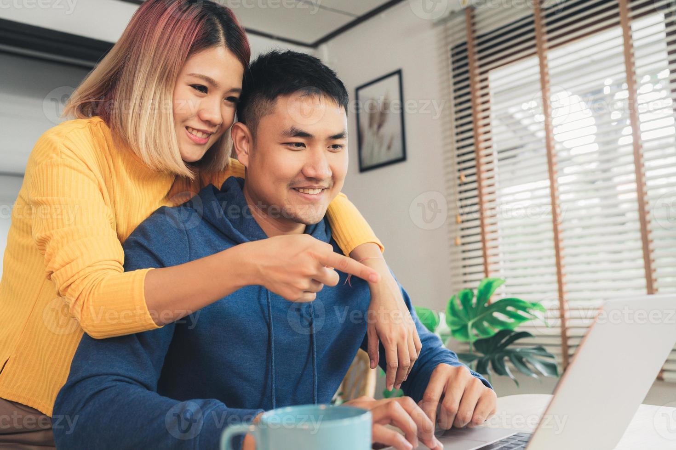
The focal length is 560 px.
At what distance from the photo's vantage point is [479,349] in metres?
2.38

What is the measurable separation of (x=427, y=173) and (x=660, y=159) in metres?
1.14

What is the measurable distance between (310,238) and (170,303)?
21 centimetres

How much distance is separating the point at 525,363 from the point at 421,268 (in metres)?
0.85

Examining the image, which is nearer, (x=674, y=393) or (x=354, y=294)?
(x=354, y=294)

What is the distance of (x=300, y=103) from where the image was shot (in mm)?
1103

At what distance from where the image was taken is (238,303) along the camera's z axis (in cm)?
97

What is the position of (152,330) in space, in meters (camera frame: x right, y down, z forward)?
(-0.28, 0.16, 0.83)

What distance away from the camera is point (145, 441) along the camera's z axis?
0.62 m

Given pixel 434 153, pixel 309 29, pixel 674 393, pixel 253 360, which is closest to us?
pixel 253 360

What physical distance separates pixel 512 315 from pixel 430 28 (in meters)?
1.61

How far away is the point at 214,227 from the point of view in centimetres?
105

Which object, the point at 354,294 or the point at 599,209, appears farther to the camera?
the point at 599,209

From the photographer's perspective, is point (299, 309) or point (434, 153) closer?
point (299, 309)

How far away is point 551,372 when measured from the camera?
2.16 meters

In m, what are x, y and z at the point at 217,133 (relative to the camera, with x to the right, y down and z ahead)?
(-0.25, -0.19, 1.17)

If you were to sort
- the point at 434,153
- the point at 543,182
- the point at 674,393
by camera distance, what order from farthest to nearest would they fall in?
the point at 434,153 > the point at 543,182 > the point at 674,393

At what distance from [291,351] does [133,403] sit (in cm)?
40

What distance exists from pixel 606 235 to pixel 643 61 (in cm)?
70

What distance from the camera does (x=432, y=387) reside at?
2.86 ft

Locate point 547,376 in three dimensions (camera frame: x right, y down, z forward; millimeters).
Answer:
(900, 653, 2391)

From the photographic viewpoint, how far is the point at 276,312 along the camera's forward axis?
1016 mm

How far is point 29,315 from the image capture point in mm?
992
